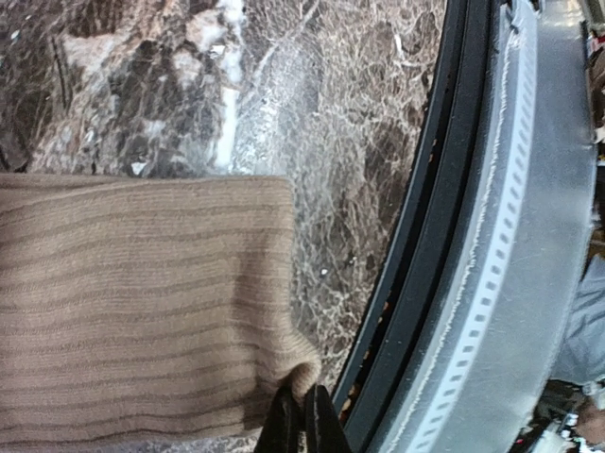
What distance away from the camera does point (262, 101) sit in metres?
0.10

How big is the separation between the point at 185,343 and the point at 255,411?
0.116 ft

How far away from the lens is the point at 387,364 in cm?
14.4

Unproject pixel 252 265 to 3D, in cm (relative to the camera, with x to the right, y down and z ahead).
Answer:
(-1.2, 1.1, 9.2)

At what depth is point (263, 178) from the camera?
9.2 cm

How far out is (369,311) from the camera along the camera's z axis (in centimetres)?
13.1

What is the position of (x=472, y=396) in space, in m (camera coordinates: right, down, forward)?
(0.140, 0.133, 0.206)

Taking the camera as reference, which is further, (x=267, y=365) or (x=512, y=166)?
(x=512, y=166)

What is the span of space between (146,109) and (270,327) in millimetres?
71

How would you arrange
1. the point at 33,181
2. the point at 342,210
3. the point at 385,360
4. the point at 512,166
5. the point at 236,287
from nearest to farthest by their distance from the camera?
the point at 33,181
the point at 236,287
the point at 342,210
the point at 385,360
the point at 512,166

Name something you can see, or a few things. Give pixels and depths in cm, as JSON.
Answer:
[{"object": "ribbed tan sock", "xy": [141, 302], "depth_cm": 7.8}]

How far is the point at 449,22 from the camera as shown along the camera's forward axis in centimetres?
13.8

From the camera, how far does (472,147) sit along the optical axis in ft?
0.51

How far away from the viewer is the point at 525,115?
0.19 meters

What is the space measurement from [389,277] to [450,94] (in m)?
0.10

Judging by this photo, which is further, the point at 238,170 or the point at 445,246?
the point at 445,246

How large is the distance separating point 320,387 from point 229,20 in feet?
0.37

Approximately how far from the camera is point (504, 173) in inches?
6.81
